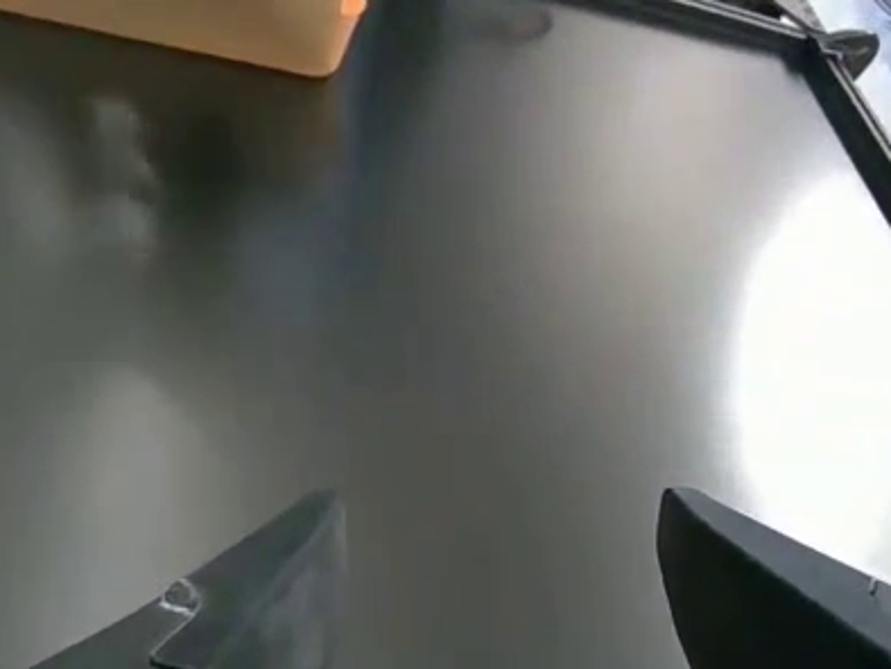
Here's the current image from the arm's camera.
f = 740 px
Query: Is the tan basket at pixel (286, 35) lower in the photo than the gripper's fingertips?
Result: no
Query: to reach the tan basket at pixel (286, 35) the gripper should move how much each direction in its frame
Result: 0.102 metres to the left, 0.102 metres up, 0.357 metres forward
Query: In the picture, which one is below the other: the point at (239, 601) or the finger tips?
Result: the point at (239, 601)
